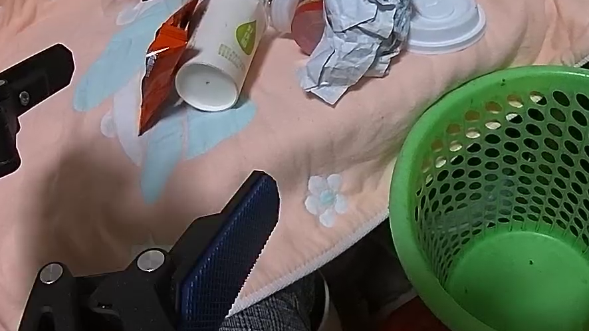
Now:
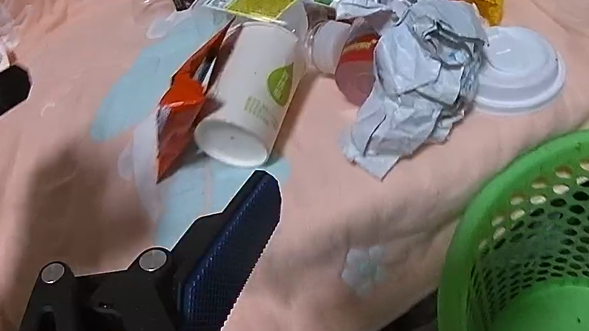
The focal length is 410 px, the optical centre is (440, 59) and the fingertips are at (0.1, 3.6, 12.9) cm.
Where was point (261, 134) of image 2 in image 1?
[232, 75]
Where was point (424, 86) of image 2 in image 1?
[364, 23]
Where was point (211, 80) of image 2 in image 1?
[188, 34]
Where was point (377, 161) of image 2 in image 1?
[330, 90]
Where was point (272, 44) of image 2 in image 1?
[237, 4]
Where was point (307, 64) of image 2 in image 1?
[267, 25]
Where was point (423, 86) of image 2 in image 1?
[363, 23]
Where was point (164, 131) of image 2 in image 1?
[149, 78]
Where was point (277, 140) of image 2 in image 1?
[244, 85]
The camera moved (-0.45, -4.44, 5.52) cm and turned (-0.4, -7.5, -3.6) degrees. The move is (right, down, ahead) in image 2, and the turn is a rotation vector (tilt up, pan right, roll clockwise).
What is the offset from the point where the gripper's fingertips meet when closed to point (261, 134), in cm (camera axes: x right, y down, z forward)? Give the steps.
Match in image 1: (232, 75)
Lens distortion: too large to triangulate
Depth by eye: about 23.0 cm
Right of the camera: about -10.9 cm
Down from the camera: about 4.6 cm
Offset = (right, down, depth) - fingertips = (-10.9, 4.6, 23.0) - (0.1, 3.6, 12.9) = (-11.0, 1.0, 10.1) cm
Between the fingers? no
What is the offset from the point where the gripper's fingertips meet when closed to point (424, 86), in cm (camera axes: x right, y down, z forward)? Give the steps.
Match in image 1: (364, 23)
Lens distortion: small
With the camera's turn undone = (364, 23) rotated by (0.4, 7.5, 3.6) degrees = (421, 18)
Shift in y = 18 - 86 = -68 px
Pixels from centre = 18 - 59 = -41 px
Depth = (focal length * move down - pixels from centre * move ahead) / shift = (410 * (-4.44) - (-41) * 5.52) / (-68) = (-1820.4 - (-226.32)) / (-68) = -1594.08 / (-68) = 23.4 cm
Right of the camera = (x - centre x) * depth / focal length = (424 - 440) * 23.4 / 410 = -0.9 cm
Down from the camera = (y - centre y) * depth / focal length = (86 - 59) * 23.4 / 410 = 1.5 cm
Offset = (right, down, depth) - fingertips = (-0.9, 1.5, 23.4) - (0.1, 3.6, 12.9) = (-1.0, -2.1, 10.5) cm
Between the fingers? no
